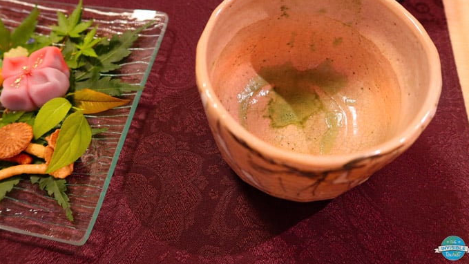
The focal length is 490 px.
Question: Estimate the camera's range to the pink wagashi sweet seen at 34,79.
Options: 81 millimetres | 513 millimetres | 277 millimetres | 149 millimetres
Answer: 277 millimetres

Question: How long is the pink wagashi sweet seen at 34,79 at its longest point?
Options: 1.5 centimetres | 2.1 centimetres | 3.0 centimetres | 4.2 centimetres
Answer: 4.2 centimetres

